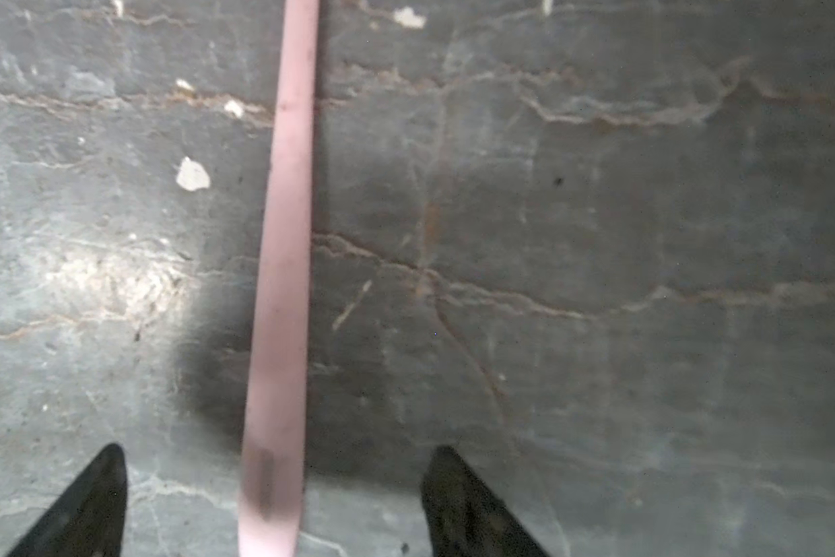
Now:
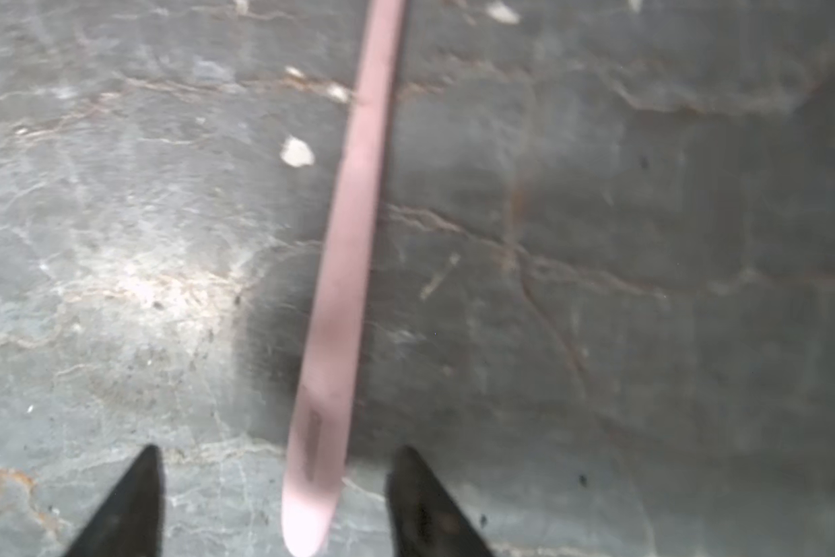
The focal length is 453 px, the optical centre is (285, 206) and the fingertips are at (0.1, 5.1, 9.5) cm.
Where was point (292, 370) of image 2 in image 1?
[204, 408]
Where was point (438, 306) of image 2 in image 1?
[350, 336]
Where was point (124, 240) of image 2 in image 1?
[5, 277]
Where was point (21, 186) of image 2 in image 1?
out of view
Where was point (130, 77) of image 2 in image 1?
out of view
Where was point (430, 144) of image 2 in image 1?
[336, 163]
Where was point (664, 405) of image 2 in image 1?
[580, 425]
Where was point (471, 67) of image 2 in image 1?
[375, 77]
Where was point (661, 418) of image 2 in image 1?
[577, 438]
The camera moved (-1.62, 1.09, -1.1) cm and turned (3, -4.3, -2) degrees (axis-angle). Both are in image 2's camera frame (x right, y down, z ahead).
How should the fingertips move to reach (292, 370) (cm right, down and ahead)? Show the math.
Same point in image 1: (204, 408)
Lens distortion: small
Without the rotation = (204, 408) rotated by (-3, 4.3, 2) degrees = (230, 432)
Disparity in x = 230 - 292 = -62 px
Pixels from centre = 230 - 285 = -55 px
Depth = (focal length * move right - pixels from centre * move ahead) / disparity = (453 * (-1.62) - (-55) * (-1.1)) / (-62) = (-733.86 - 60.5) / (-62) = -794.36 / (-62) = 12.8 cm
Right of the camera ≈ 0.2 cm
Down from the camera ≈ 4.3 cm
From the fingertips = (right, down, depth) - fingertips = (0.2, 4.3, 12.8) - (0.1, 5.1, 9.5) = (0.1, -0.8, 3.3) cm
Would closing now pinch that exact spot? no
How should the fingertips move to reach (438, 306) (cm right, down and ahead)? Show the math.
Same point in image 1: (350, 336)
Lens distortion: small
Without the rotation = (350, 336) rotated by (-3, 4.3, 2) degrees = (381, 367)
Disparity in y = 367 - 306 = 61 px
Pixels from centre = 367 - 206 = 161 px
Depth = (focal length * move down - pixels from centre * move ahead) / disparity = (453 * 1.09 - 161 * (-1.1)) / 61 = (493.77 - (-177.1)) / 61 = 670.87 / 61 = 11.0 cm
Right of the camera = (x - centre x) * depth / focal length = (438 - 285) * 11.0 / 453 = 3.7 cm
Down from the camera = (y - centre y) * depth / focal length = (306 - 206) * 11.0 / 453 = 2.4 cm
From the fingertips = (right, down, depth) - fingertips = (3.7, 2.4, 11.0) - (0.1, 5.1, 9.5) = (3.6, -2.7, 1.5) cm
Would closing now pinch that exact spot? no
